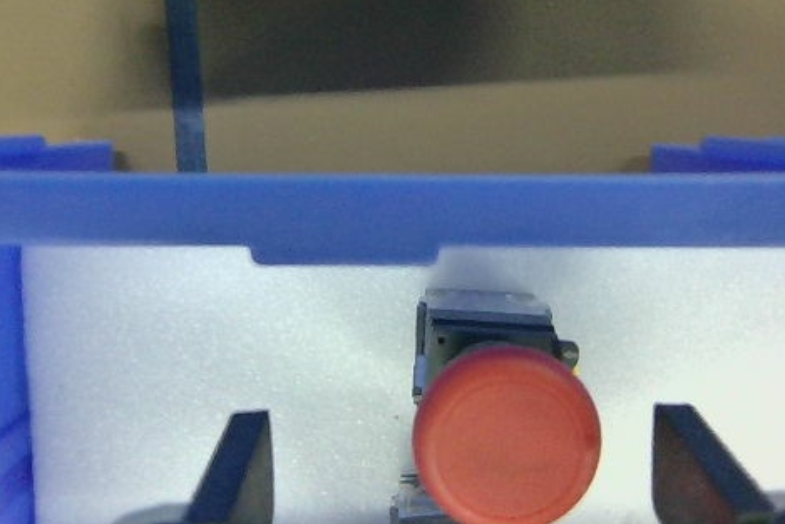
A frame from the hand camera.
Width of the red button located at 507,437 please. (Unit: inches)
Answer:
For the red button located at 507,437, the width is 1.6 inches.
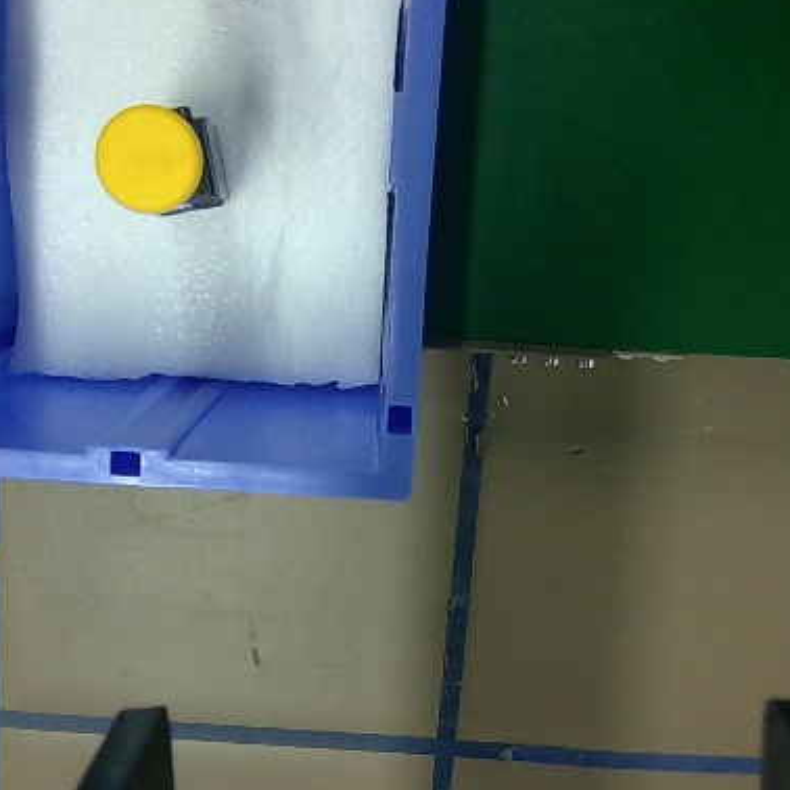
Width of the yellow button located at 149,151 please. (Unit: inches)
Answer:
For the yellow button located at 149,151, the width is 1.5 inches.
